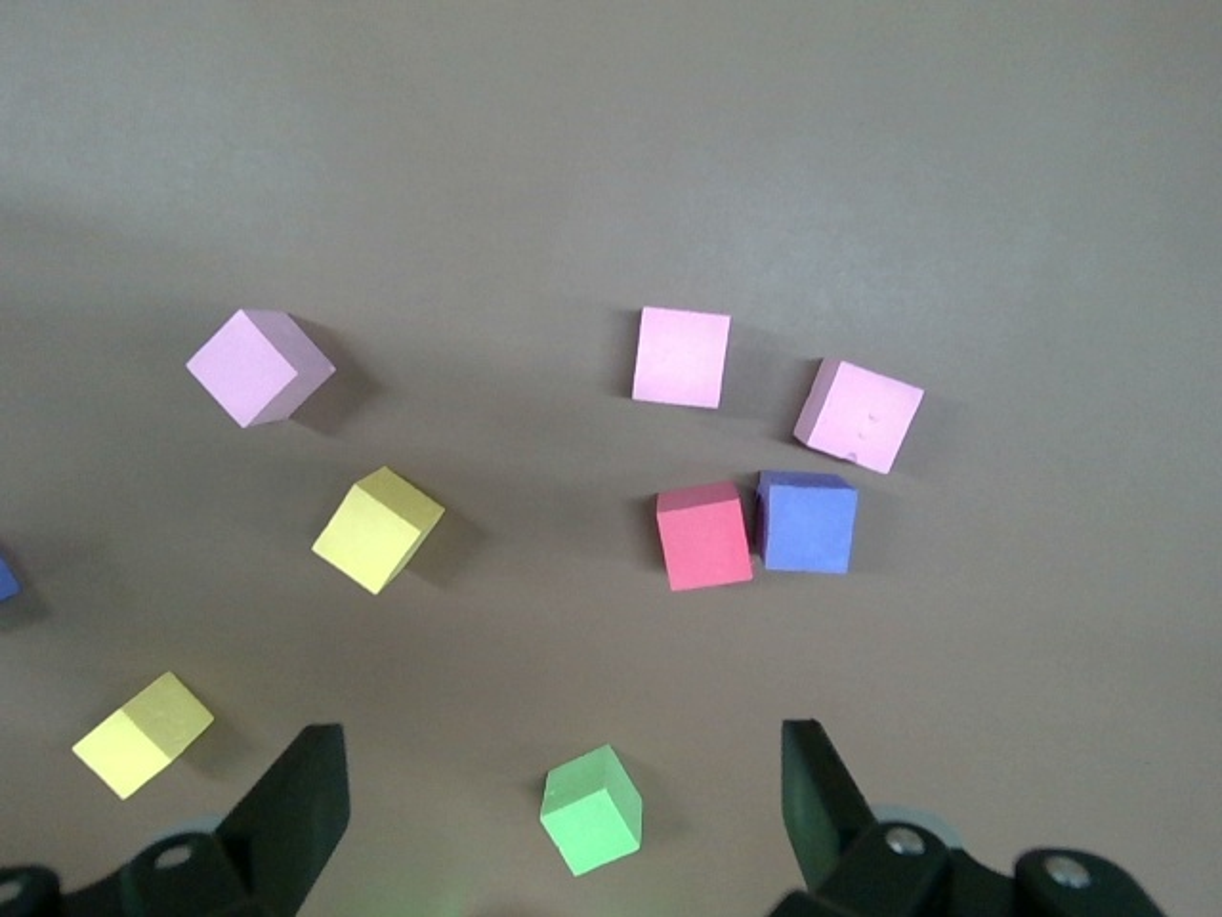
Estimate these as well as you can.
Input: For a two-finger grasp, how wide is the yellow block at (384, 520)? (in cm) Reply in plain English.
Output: The yellow block at (384, 520) has a width of 6.2 cm.
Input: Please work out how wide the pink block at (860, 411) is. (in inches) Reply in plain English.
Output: To fit around the pink block at (860, 411), the fingers should spread 2.8 in.
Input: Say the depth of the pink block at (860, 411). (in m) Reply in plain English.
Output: The pink block at (860, 411) has a depth from the camera of 0.498 m.
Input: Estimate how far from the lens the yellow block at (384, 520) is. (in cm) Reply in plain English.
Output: The yellow block at (384, 520) has a depth from the camera of 53.4 cm.
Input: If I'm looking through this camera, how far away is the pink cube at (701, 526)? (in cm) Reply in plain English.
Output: The depth of the pink cube at (701, 526) is 52.1 cm.
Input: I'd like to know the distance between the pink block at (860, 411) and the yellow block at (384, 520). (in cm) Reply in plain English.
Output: Measured point to point, the pink block at (860, 411) and the yellow block at (384, 520) are 34.3 cm apart.
